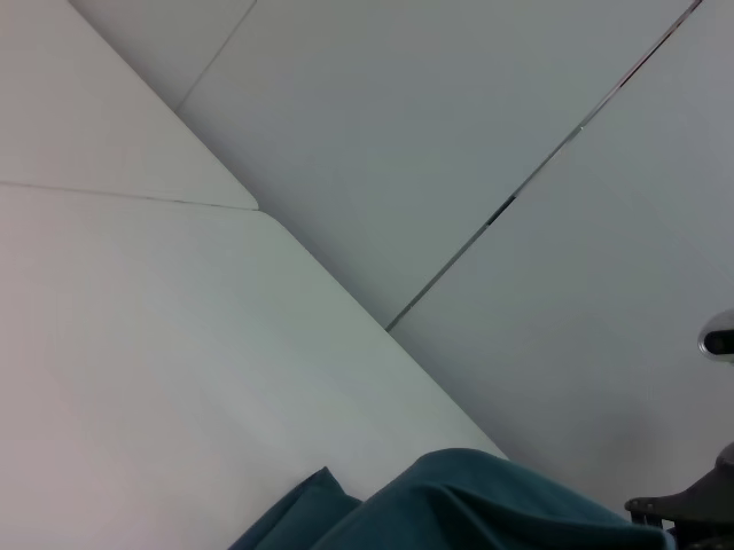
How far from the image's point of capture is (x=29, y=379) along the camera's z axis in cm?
34.5

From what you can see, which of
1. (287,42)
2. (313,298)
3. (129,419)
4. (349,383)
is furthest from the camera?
(287,42)

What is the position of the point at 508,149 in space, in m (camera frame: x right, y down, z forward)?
(0.162, -0.142, 0.765)

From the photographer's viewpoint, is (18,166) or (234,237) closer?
(18,166)

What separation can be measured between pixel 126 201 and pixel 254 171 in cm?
30.7

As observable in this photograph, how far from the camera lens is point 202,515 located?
0.356m

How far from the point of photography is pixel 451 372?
80.5 cm

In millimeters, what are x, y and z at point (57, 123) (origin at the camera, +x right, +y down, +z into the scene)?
(-259, -135, 606)

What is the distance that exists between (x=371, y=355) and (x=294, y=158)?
0.949 feet

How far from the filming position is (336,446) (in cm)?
50.6

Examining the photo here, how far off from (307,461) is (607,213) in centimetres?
44.2

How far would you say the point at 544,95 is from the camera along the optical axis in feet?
2.452

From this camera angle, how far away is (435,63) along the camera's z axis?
2.575 ft

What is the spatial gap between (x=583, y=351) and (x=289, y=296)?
0.324 m

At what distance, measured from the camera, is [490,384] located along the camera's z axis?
0.791 m

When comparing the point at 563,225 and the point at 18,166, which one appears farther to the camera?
the point at 563,225

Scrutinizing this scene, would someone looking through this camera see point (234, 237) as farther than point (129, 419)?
Yes

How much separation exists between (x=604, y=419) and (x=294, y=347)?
36.9 cm

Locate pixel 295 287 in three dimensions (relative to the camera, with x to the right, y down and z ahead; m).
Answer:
(-0.065, 0.008, 0.701)

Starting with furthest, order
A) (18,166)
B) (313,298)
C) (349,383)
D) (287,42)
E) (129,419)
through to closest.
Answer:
(287,42), (313,298), (349,383), (18,166), (129,419)

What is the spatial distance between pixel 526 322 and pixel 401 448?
0.260 m

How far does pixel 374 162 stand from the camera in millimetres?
819

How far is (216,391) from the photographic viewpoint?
0.451 meters
